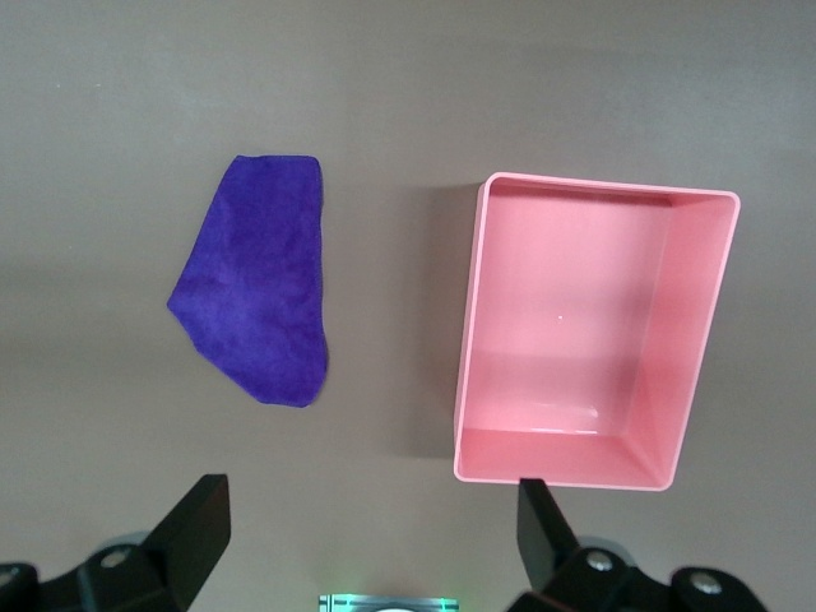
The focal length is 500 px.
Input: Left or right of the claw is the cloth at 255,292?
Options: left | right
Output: left
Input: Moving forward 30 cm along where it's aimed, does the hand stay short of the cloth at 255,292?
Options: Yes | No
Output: Yes
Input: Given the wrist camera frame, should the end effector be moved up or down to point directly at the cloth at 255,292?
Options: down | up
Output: up
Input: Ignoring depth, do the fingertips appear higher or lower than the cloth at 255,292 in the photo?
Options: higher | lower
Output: lower
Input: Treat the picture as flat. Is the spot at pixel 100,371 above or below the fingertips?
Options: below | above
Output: above
